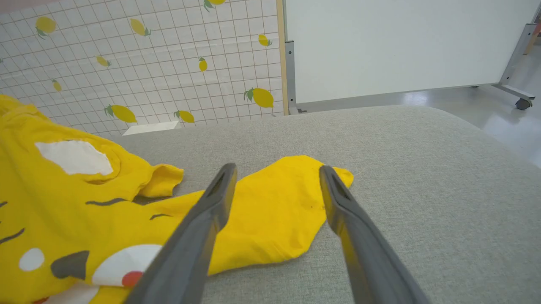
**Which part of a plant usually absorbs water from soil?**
The roots

**Say the depth of the spot at x=267, y=153. I need it in millimeters. Return JSON.**
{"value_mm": 281}

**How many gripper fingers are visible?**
Two gripper fingers are visible.

**From where the camera sits, does the spot at x=216, y=186 lie nearer than the flat yellow sleeve seen at x=274, y=207? Return JSON.**
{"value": true}

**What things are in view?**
There is a yellow cloth item, a grey surface, a lemon-patterned panel, a white board and two gripper fingers.

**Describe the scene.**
A yellow cloth item with white, black and red markings lies on a grey surface, partly behind two dark gripper fingers. Behind it are a white tiled panel decorated with lemons and a plain white board. A grey floor shows at the right.

